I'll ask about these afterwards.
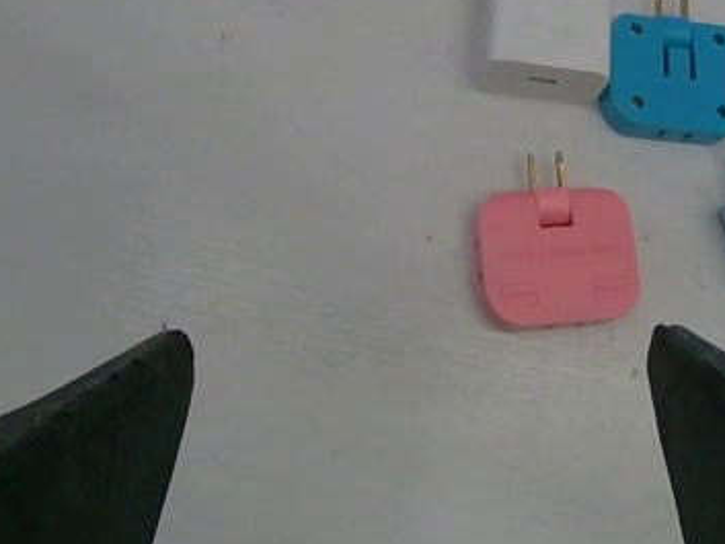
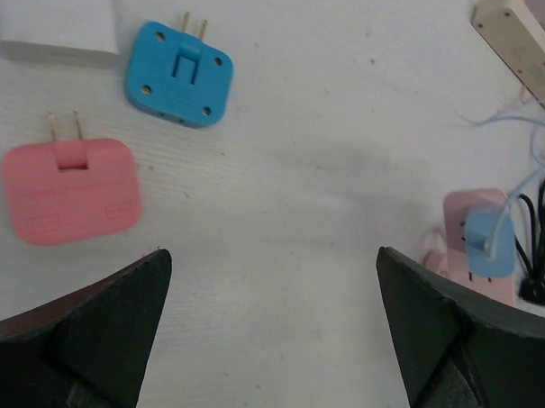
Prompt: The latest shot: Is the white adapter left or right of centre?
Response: Left.

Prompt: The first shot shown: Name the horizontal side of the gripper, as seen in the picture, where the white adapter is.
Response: Right.

